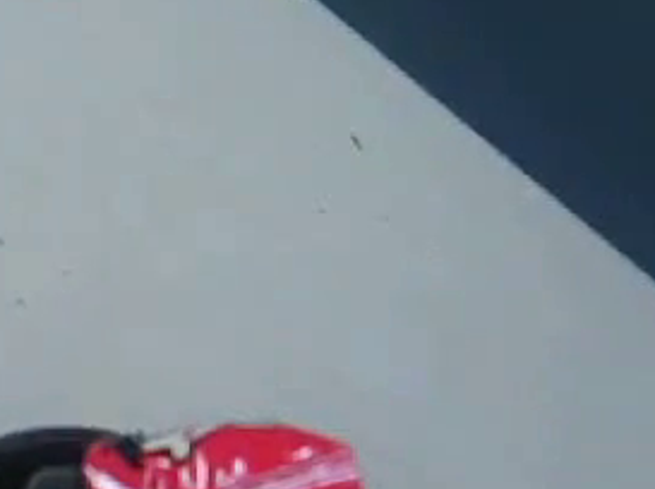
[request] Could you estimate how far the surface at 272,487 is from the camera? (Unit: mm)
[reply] The surface at 272,487 sits about 99 mm away.
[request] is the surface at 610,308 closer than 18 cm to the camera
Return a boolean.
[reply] false
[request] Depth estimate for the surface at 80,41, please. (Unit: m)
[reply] It's 0.289 m away.
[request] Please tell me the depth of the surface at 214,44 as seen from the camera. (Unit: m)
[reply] Roughly 0.300 m.
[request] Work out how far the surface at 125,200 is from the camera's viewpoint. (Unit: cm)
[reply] Maybe 27.5 cm.
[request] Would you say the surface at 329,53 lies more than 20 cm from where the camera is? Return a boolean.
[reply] true
